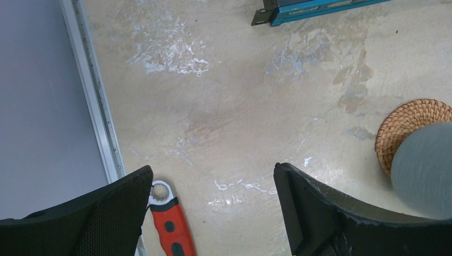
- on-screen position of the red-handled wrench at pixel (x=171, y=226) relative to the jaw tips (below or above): below
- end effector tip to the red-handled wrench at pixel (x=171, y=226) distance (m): 0.16
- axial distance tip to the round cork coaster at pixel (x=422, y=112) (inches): 5
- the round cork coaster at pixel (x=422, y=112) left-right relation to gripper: right
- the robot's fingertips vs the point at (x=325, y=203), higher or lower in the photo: higher
